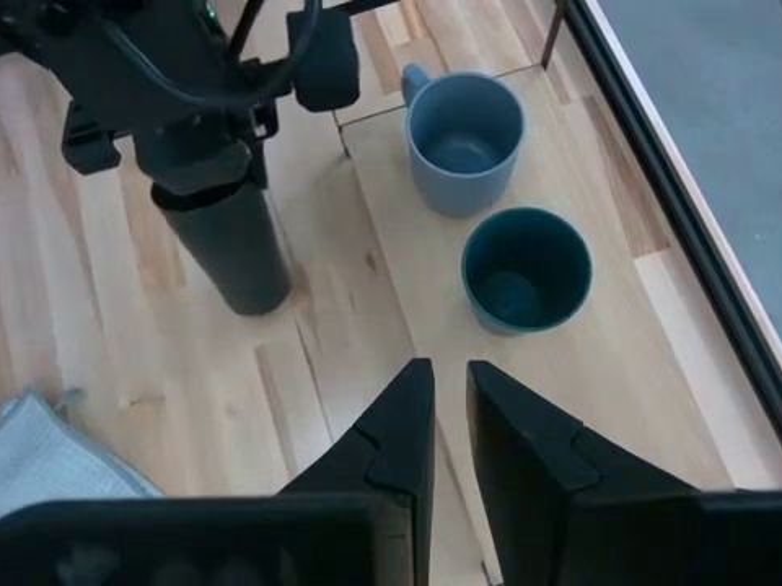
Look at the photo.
Pulling the teal cup toward the side edge of the photo it's farthest from: left or right?
(1) right (2) left
(2) left
Viewed in portrait after a clockwise quarter-turn, does the teal cup lie toward the top or bottom?
(1) top (2) bottom
(2) bottom
